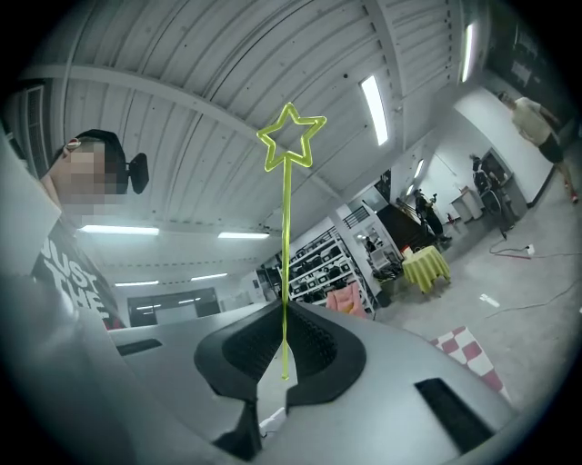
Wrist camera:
I'd like to know which is nearer the camera: pixel (195,155) or pixel (296,175). Reply in plain English. -> Comparing pixel (195,155) with pixel (296,175), the nearer to the camera is pixel (195,155).
I'd like to know which is nearer the camera: pixel (263,269) or pixel (336,180). Reply in plain English. -> Comparing pixel (263,269) with pixel (336,180), the nearer to the camera is pixel (336,180).
I'd like to know which is nearer the camera: pixel (279,171) or pixel (391,209). Reply in plain English. -> Comparing pixel (279,171) with pixel (391,209), the nearer to the camera is pixel (279,171).
